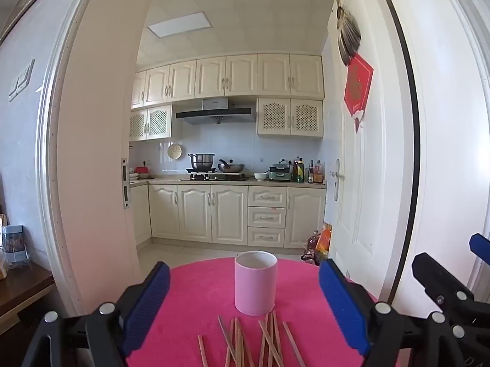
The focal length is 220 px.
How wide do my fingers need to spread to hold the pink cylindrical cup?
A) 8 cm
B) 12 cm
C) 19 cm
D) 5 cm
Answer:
A
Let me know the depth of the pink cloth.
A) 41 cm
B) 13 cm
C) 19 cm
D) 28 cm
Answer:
A
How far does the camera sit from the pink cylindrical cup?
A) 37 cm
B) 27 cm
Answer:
A
